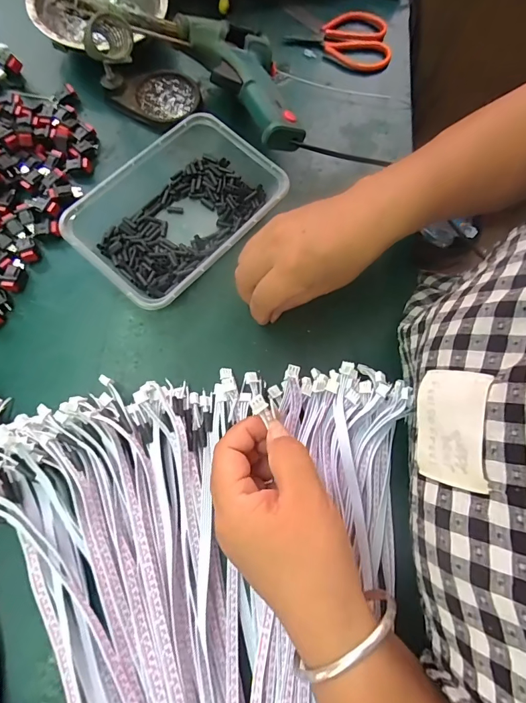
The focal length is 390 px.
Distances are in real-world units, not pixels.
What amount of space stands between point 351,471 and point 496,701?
0.398 feet

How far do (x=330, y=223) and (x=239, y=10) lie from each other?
0.323 metres

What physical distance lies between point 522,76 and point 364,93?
62.0 cm

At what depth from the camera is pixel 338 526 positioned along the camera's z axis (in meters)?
0.214

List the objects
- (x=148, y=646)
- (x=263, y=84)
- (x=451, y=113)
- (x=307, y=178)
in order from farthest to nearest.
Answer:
(x=451, y=113) → (x=307, y=178) → (x=263, y=84) → (x=148, y=646)

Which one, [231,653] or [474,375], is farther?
[231,653]

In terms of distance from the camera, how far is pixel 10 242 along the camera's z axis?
1.029 ft

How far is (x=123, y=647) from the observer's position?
253 mm

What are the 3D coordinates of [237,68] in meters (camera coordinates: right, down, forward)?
(-0.023, -0.257, 0.325)

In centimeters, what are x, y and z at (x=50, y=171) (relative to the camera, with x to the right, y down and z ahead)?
(-18.7, -16.0, 32.8)

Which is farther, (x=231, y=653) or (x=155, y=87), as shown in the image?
(x=155, y=87)

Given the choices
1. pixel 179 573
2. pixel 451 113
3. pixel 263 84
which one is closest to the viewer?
pixel 179 573

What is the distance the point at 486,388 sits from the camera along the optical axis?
0.194m

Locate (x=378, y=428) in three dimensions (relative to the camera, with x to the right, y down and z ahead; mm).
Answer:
(84, 53, 287)

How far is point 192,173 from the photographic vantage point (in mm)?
341

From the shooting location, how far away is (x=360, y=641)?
0.641 ft

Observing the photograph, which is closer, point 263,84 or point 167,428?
point 167,428

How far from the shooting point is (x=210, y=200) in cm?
34.5

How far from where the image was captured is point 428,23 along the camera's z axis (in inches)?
24.39

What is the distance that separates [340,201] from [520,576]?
0.770 ft

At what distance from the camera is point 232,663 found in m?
0.261

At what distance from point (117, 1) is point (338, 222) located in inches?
14.24

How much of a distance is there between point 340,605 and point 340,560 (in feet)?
0.059
